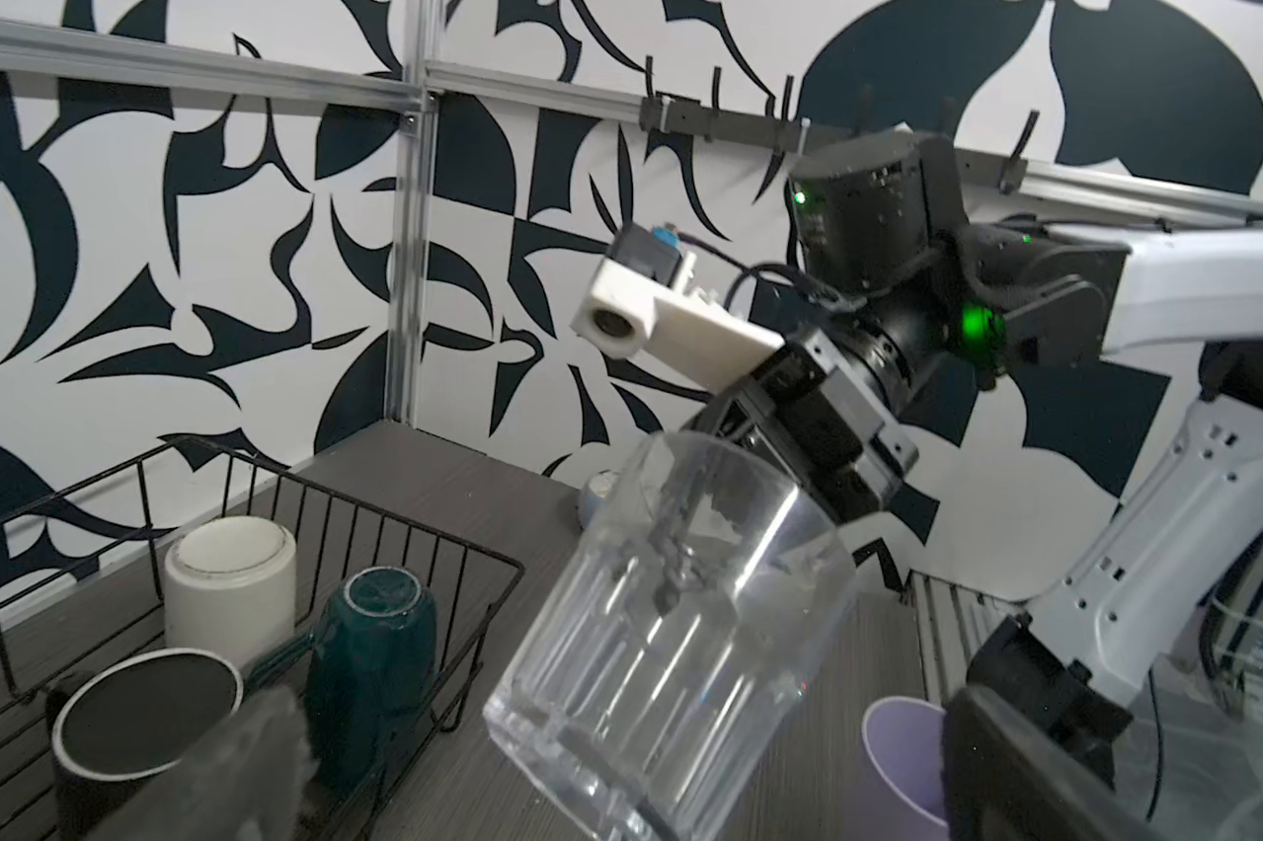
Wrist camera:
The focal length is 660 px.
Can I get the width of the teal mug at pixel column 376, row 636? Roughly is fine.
Around 3 inches across.
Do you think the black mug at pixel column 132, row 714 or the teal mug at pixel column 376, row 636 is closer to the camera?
It looks like the black mug is nearer.
